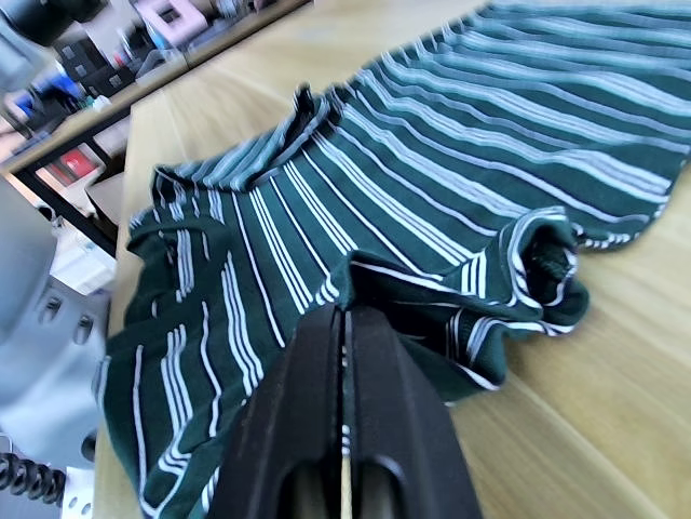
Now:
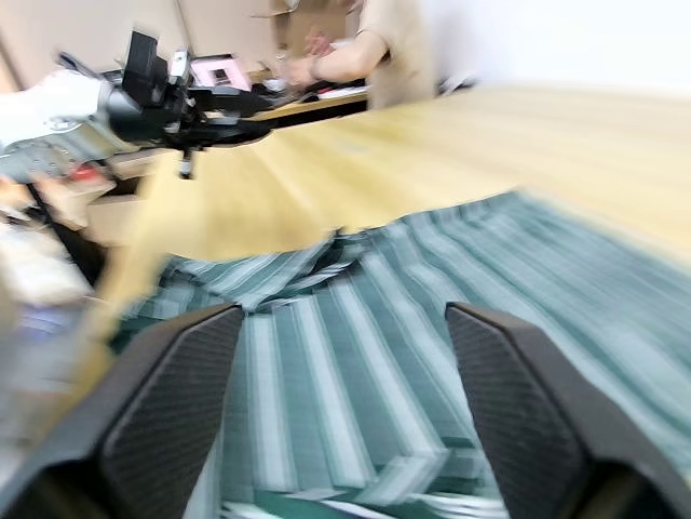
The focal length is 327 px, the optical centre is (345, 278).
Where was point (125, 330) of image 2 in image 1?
[138, 236]
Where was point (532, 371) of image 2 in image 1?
on the gripper
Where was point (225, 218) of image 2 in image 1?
[202, 136]
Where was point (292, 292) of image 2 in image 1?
[270, 166]
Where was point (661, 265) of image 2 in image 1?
out of view
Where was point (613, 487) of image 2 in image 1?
on the gripper
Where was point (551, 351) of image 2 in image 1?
on the gripper
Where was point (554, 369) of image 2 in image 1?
on the gripper
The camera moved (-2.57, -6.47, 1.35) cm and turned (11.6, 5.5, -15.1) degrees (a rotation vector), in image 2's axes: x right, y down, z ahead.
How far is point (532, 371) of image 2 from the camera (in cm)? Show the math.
Same point in image 1: it moves with the camera, so can't triangulate
Estimated depth ≈ 6.1 cm
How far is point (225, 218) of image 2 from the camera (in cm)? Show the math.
Same point in image 1: (202, 136)
Lens distortion: small
Corrected for the turn = (202, 136) rotated by (-11.6, -5.5, 15.1) degrees = (209, 170)
Parallax in y = 170 − 218 = -48 px
Pixels from centre = 170 − 278 = -108 px
Depth = (focal length × move down − pixels from centre × move ahead) / parallax = (327 × (-6.47) − (-108) × 1.35) / (-48) = (-2115.69 − (-145.8)) / (-48) = -1969.89 / (-48) = 41.0 cm
